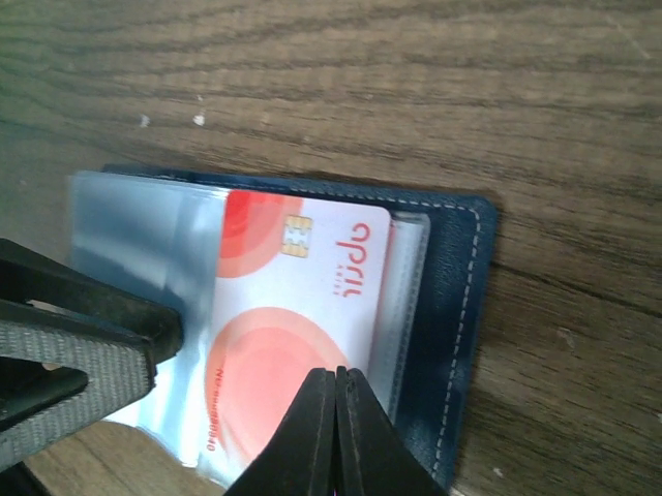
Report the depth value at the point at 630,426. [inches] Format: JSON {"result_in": 3.2}
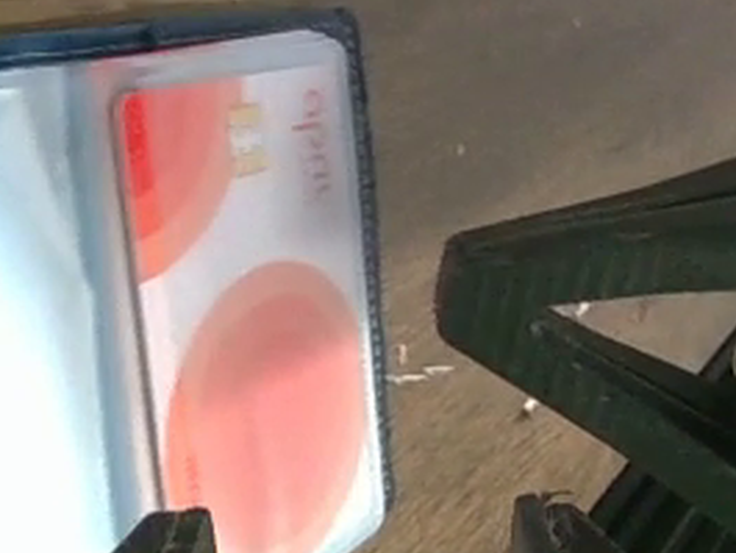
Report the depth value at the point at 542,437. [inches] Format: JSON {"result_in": 12.0}
